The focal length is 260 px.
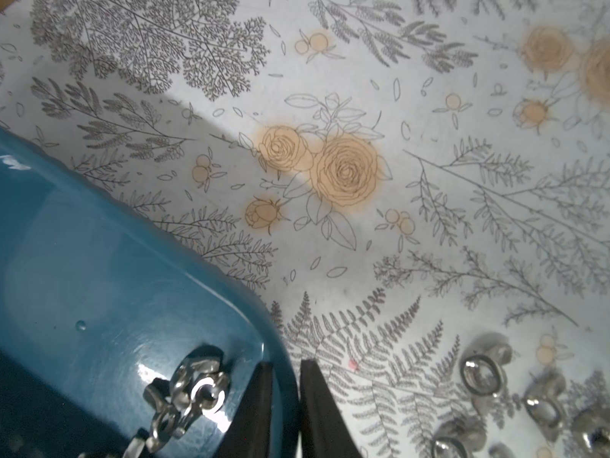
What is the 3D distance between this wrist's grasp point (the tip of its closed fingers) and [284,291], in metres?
0.060

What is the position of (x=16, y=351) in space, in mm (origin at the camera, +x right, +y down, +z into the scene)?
(-170, 67, 138)

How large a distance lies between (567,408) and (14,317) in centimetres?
32.6

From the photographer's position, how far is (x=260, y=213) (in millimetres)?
153

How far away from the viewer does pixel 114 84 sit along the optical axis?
0.152 meters

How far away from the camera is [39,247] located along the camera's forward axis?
142 millimetres

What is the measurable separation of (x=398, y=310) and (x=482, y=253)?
0.191ft

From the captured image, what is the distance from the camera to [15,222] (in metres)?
0.141

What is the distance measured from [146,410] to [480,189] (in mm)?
229

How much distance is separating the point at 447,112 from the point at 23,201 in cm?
26.1

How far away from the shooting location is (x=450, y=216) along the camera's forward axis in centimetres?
16.0

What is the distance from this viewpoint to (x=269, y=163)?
15.5cm

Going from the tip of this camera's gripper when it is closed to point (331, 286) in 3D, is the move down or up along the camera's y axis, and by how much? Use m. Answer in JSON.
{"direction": "up", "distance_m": 0.019}

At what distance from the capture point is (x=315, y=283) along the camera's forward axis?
15.4cm

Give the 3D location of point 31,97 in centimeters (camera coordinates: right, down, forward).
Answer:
(-17.2, -7.7, 14.9)

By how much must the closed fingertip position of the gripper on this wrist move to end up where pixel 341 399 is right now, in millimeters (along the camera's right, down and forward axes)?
(27, 42, 57)

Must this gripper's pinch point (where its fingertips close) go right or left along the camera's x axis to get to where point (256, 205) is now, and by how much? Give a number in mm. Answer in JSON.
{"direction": "left", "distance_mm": 23}

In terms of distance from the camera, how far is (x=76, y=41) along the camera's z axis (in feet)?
0.497

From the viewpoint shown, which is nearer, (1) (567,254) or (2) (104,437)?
(2) (104,437)

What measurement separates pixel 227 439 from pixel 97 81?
19.7cm

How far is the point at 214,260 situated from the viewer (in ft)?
0.493

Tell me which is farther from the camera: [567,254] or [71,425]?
[567,254]

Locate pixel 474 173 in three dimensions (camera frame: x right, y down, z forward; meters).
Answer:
(0.101, -0.031, 0.162)

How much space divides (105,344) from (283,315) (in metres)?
0.106
